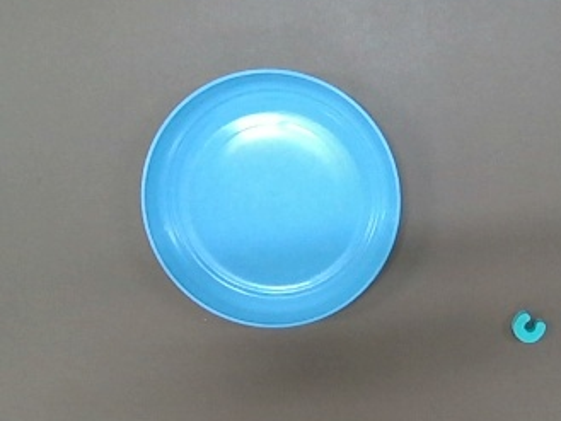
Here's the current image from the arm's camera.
Q: Before the grasp: does the blue plate seen at [271, 196] fit within a 39 centimeters grip aperture?
A: yep
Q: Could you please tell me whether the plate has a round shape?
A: Yes, it is round.
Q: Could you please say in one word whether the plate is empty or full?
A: Empty
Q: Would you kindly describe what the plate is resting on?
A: The plate is on a plain grey-brown surface.
